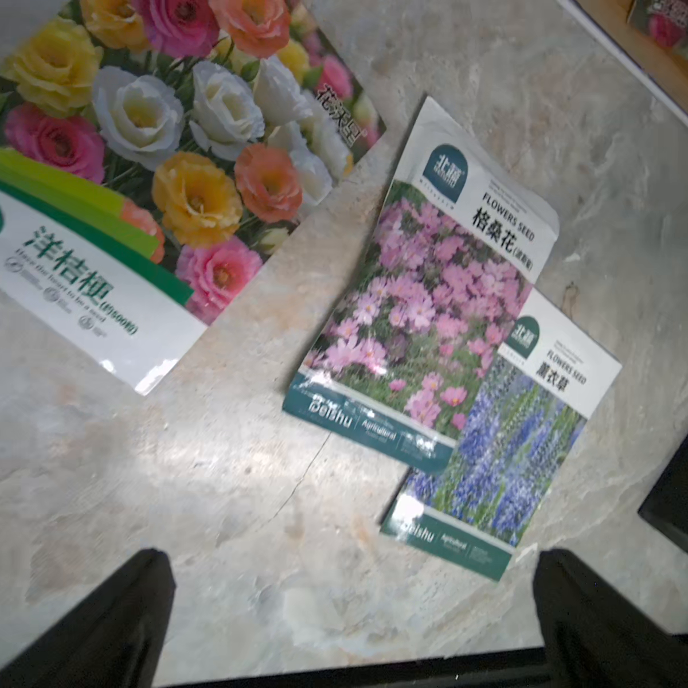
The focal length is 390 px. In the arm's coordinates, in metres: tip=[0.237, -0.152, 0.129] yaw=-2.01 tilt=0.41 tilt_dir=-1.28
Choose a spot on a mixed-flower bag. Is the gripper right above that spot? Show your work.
Mixed-flower bag: pixel (143, 148)
Where the gripper would land: (286, 408)
Gap right in the image ≈ -0.056 m
Gap up in the image ≈ 0.115 m
Image right, in the arm's axes = (cos(yaw), sin(yaw)) = (cos(-2.01), sin(-2.01)) = (-0.425, -0.905)
Image up, in the arm's axes = (-sin(yaw), cos(yaw)) = (0.905, -0.425)
Move = gap right · image right + gap up · image up = -0.056 · (-0.425, -0.905) + 0.115 · (0.905, -0.425) = (0.128, 0.002) m
Target = tip + move = (0.237, -0.152) + (0.128, 0.002) = (0.365, -0.150) m
Length of the move = √(0.128² + 0.002²) = 0.128 m
Lined up (within 0.02 m)? 0.128 ≥ 0.02, so no
